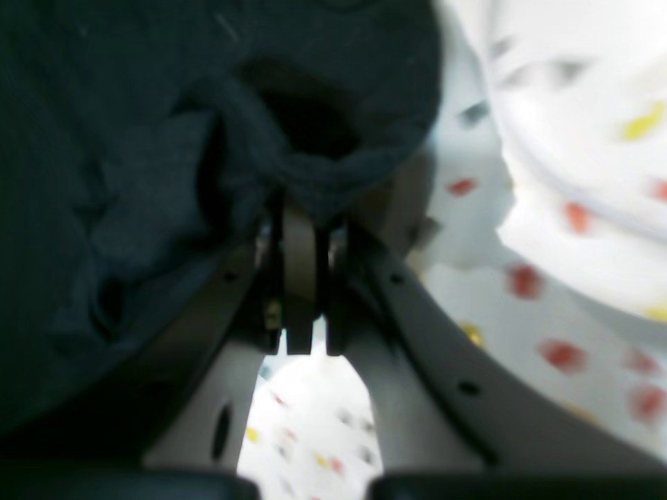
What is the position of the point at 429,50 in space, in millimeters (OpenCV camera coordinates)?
(30, -63, 121)

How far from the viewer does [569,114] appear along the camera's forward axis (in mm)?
108

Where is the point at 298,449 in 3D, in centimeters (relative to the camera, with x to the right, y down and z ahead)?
(-1.7, 9.5, 18.0)

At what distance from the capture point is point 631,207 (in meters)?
0.104

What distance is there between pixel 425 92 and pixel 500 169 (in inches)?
1.30

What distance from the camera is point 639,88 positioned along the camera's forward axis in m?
0.100

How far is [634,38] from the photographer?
0.099m

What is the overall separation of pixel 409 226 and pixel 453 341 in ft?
0.223

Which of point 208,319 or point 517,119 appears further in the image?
point 517,119

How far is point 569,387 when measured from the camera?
11.8 cm

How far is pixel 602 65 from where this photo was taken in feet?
0.337

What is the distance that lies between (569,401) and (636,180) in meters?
0.066

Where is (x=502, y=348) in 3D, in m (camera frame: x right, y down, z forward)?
(0.054, 0.032, 0.126)

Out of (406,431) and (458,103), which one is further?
(458,103)

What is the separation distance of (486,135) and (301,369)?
0.120 m

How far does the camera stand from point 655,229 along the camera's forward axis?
103 millimetres

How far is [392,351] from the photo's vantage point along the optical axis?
0.070 m

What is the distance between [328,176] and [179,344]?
64 mm

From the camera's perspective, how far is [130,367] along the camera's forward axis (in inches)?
2.32

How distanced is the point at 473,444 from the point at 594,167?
0.091 meters

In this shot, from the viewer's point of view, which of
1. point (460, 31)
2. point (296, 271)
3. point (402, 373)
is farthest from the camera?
point (460, 31)

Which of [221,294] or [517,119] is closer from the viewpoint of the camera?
[221,294]

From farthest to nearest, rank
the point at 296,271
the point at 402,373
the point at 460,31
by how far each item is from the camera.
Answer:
the point at 460,31 → the point at 296,271 → the point at 402,373
